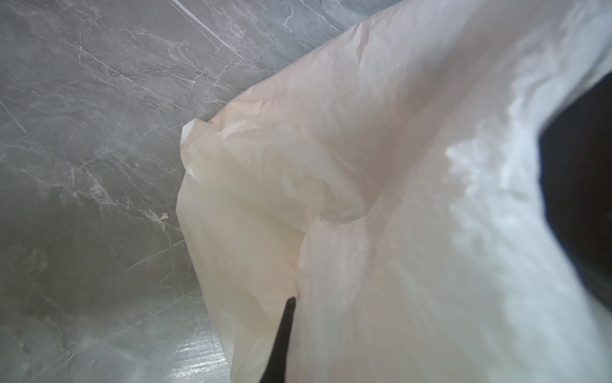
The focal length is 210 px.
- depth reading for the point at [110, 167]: 0.226 m
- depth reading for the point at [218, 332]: 0.208 m
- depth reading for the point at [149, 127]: 0.242 m
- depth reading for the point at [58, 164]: 0.218 m
